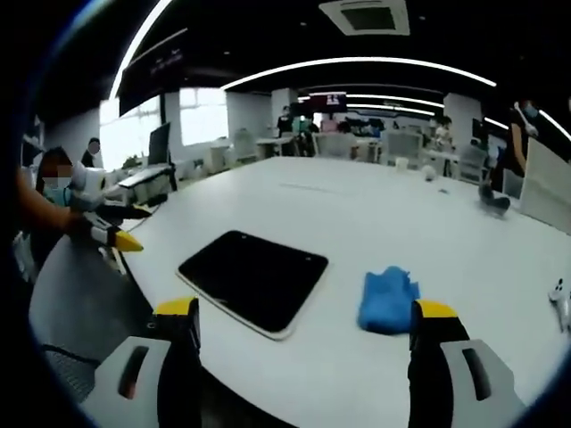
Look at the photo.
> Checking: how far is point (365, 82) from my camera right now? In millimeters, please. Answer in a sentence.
The distance from the camera to point (365, 82) is 4259 millimeters.
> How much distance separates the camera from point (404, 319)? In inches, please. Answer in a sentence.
Point (404, 319) lies at roughly 6.5 inches from the camera.
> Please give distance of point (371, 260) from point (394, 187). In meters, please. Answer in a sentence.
A straight line from point (371, 260) to point (394, 187) would be 0.485 meters long.
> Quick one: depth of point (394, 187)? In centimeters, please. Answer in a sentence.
In this image, the depth of point (394, 187) is roughly 66.0 centimeters.
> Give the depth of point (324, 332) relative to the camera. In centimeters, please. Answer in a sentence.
Looking through the camera, point (324, 332) is about 18.7 centimeters away.
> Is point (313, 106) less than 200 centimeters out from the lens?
Nope
